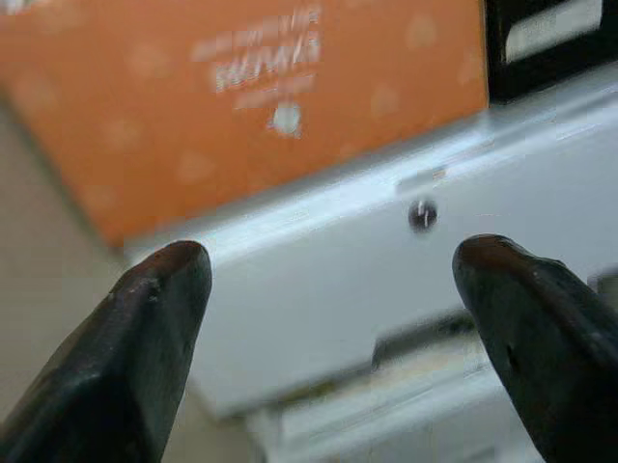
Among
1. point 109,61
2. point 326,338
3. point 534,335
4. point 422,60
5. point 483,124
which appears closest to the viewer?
point 534,335

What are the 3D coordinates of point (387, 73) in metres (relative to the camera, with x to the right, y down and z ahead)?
(0.046, -0.096, 0.237)

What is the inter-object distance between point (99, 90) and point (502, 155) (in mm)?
257

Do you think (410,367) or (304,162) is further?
(410,367)

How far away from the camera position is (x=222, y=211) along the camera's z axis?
0.261m

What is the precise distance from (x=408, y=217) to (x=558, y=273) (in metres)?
0.208

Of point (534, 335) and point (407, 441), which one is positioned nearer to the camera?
point (534, 335)

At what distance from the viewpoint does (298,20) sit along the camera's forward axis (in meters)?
0.215

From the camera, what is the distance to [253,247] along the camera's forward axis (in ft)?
0.886

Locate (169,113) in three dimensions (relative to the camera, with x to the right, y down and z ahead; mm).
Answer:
(-81, -68, 224)

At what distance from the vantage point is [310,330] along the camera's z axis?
12.14 inches

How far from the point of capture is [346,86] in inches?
9.29

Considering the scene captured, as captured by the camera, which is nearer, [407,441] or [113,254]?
[113,254]

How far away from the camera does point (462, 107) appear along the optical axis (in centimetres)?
25.9

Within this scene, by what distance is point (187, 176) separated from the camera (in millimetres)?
242

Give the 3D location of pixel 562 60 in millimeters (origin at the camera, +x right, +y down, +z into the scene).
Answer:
(164, -113, 256)

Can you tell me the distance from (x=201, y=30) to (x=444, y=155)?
17.3 cm

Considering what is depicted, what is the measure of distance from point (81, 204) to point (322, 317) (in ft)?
0.597

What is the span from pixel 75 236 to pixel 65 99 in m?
0.078

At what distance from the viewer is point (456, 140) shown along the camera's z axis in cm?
27.2

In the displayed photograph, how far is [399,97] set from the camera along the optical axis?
9.70 inches

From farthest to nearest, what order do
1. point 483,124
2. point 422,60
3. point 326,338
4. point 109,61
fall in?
point 326,338 → point 483,124 → point 422,60 → point 109,61

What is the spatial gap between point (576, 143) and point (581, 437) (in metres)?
0.276
